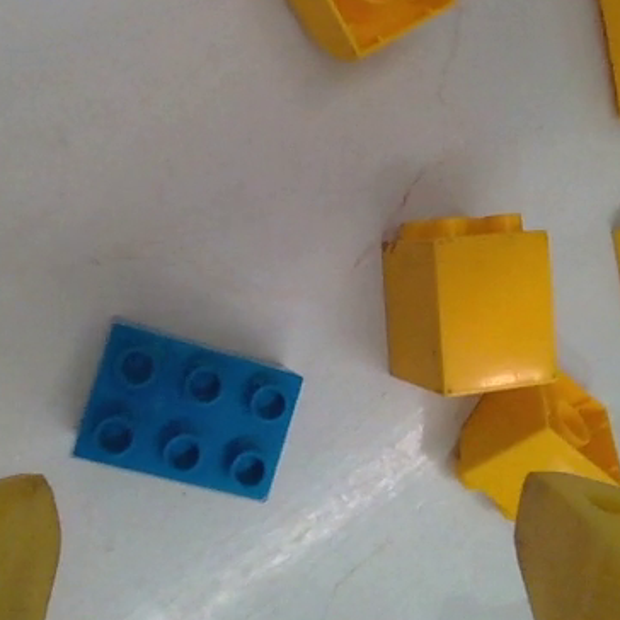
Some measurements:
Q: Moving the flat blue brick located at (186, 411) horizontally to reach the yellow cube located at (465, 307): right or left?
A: Right
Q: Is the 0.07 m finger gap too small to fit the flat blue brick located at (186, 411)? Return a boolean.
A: False
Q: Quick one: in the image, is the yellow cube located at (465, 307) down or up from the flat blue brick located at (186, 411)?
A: Up
